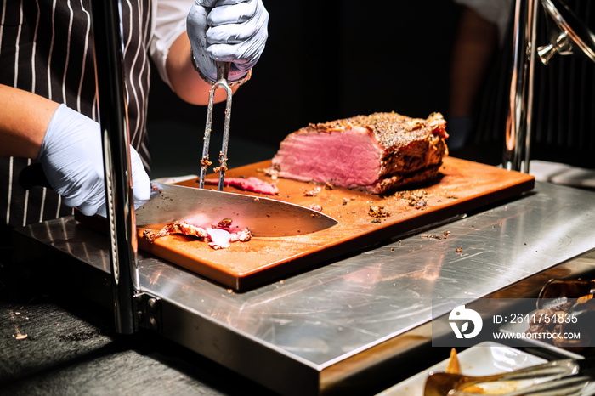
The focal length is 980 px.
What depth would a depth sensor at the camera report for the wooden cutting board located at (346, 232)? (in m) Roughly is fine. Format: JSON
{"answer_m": 1.14}

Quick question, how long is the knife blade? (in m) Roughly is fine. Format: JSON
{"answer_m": 0.23}

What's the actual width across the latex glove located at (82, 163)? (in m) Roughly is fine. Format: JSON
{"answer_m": 0.10}

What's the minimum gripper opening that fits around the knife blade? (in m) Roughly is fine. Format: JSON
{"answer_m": 0.04}

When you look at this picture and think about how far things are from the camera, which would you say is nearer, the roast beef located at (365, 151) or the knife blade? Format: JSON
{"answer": "knife blade"}

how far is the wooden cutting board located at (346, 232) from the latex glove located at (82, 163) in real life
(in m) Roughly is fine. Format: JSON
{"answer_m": 0.31}

